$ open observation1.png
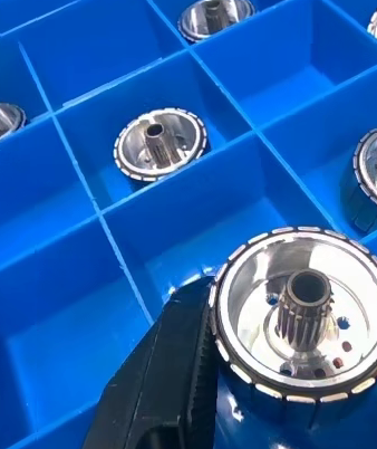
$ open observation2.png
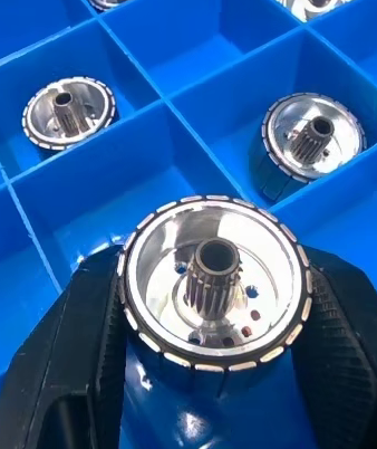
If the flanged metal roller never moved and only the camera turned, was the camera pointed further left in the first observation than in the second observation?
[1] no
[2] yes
[2]
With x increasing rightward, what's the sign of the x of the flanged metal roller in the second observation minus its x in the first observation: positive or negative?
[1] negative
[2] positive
[1]
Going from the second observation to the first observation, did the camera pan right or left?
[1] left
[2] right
[1]
